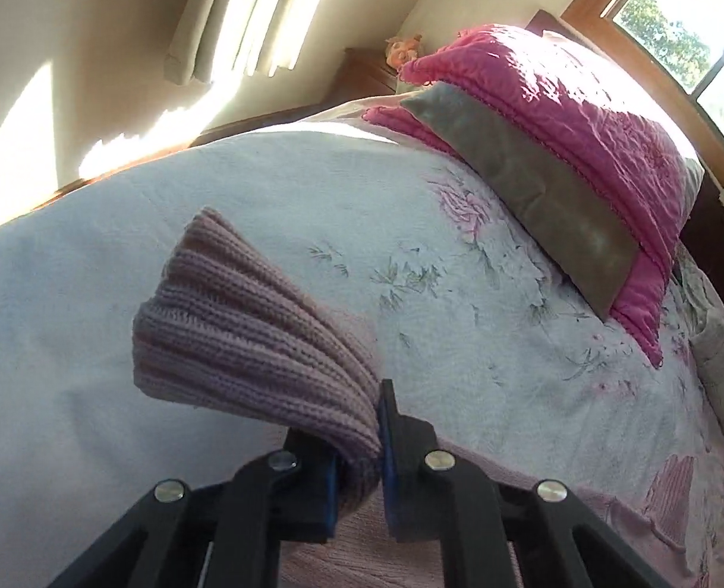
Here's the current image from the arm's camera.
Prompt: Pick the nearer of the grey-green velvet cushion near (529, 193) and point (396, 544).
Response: point (396, 544)

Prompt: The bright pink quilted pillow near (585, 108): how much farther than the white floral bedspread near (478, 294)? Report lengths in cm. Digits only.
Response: 11.6

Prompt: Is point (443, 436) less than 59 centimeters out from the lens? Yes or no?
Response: yes

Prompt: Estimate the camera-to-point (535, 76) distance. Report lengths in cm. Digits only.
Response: 49.6

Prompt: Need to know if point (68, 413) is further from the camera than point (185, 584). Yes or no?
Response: yes

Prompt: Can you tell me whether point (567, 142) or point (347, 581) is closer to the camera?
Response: point (347, 581)

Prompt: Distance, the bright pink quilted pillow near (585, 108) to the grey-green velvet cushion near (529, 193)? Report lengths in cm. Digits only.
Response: 23.1

